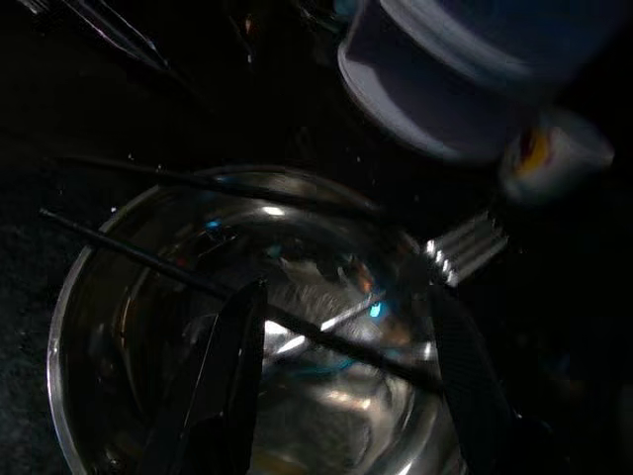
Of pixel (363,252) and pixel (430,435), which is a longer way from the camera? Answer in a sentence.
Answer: Of pixel (363,252) and pixel (430,435), the one with the larger depth is pixel (363,252).
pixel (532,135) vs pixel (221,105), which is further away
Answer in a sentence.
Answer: In terms of distance to the camera, between pixel (532,135) and pixel (221,105) the larger belongs to pixel (532,135).
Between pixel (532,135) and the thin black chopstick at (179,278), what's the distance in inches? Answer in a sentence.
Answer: A string stretched from pixel (532,135) to the thin black chopstick at (179,278) would measure 15.1 inches.
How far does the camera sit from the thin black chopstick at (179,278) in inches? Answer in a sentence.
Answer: The image puts the thin black chopstick at (179,278) at a depth of 6.4 inches.
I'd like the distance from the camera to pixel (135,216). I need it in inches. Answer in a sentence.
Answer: Measured from the camera, pixel (135,216) is 6.8 inches away.
